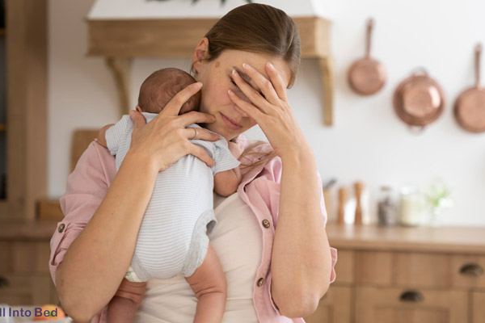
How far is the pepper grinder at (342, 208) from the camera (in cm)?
314.1
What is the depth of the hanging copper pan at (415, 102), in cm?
309.1
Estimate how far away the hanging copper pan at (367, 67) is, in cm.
312.7
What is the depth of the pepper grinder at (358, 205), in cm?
314.5
